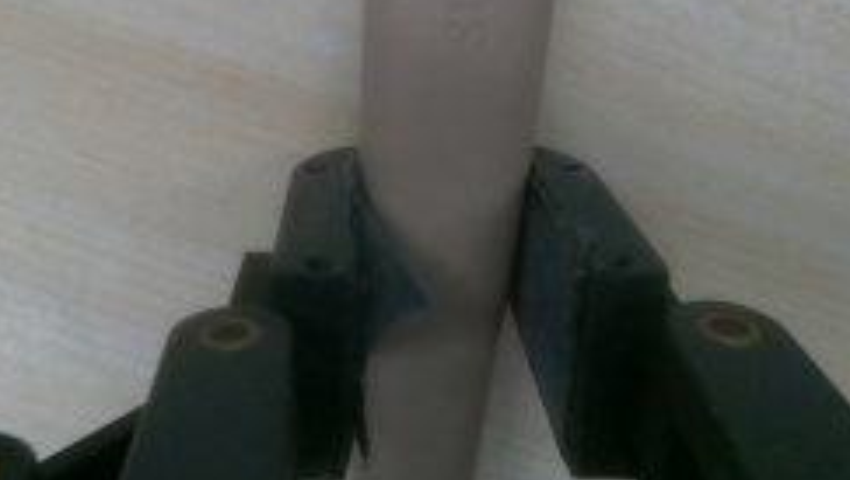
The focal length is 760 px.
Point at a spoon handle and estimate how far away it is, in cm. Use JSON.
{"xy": [456, 50], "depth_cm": 8.4}
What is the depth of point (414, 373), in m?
0.10
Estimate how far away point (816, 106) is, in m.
0.12
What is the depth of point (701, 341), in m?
0.07
